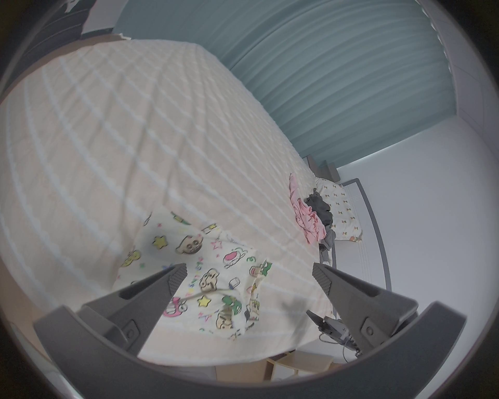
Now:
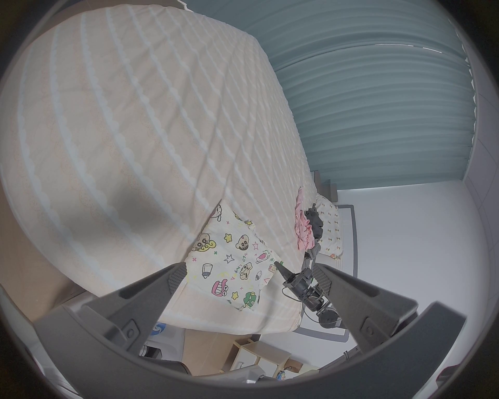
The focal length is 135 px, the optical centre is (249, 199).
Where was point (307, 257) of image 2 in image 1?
[323, 249]
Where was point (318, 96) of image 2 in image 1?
[282, 78]
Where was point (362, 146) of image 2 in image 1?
[346, 113]
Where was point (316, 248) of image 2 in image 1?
[330, 236]
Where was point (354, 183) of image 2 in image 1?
[352, 155]
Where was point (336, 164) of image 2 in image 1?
[326, 142]
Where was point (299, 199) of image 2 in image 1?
[292, 186]
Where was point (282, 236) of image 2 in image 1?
[279, 234]
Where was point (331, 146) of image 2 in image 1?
[314, 124]
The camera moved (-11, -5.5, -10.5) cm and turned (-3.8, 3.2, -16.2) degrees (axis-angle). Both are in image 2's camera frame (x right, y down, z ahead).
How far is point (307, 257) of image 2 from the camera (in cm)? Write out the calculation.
In image 1: (323, 249)
Lens distortion: too large to triangulate
Estimated depth: about 95.7 cm
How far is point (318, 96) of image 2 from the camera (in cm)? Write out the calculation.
In image 1: (282, 78)
Lens distortion: too large to triangulate
Estimated depth: about 99.4 cm
